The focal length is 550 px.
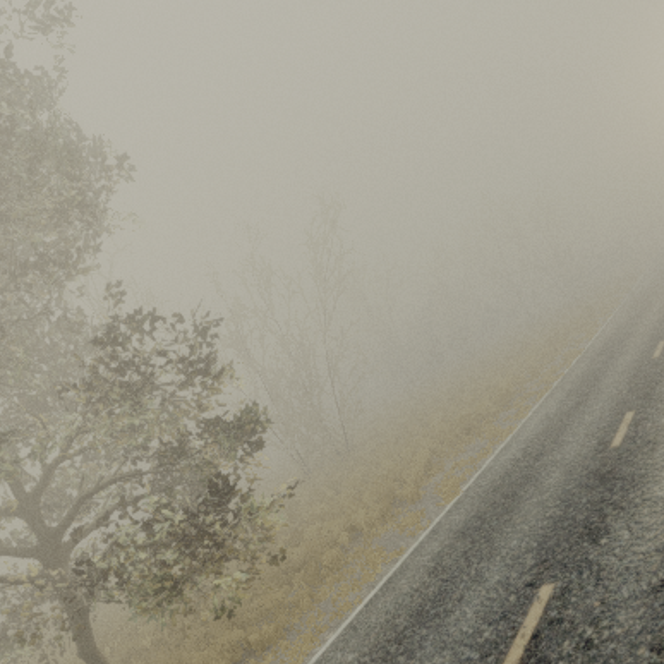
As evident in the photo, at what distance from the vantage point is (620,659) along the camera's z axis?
4304 mm

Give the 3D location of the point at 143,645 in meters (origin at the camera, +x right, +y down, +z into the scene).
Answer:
(-4.23, 7.19, 12.33)

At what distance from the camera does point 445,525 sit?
32.9 ft

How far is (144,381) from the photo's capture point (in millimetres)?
10589

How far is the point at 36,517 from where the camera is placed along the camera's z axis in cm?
1161

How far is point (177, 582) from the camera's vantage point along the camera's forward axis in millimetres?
9341

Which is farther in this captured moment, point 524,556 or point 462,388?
point 462,388

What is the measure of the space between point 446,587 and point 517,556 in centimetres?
111

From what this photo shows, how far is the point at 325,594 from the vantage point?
10.1m

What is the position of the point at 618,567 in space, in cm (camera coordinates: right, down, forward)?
(324, 266, 563)

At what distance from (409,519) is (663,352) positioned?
8131 millimetres

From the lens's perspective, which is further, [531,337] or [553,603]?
[531,337]

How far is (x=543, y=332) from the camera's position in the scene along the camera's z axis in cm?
3372

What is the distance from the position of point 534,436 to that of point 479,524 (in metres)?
4.30

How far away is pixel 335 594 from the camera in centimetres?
1013

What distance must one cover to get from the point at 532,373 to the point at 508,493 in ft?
43.5

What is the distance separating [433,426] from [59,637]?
44.5 ft

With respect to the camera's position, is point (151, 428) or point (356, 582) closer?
point (356, 582)

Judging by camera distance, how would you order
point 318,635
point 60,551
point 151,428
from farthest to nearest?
point 60,551 > point 151,428 > point 318,635

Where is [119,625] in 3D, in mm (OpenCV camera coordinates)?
(-5550, 7829, 14472)

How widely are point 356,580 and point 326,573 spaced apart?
140 centimetres

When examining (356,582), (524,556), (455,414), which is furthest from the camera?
(455,414)

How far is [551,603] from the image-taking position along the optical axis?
5.63 meters
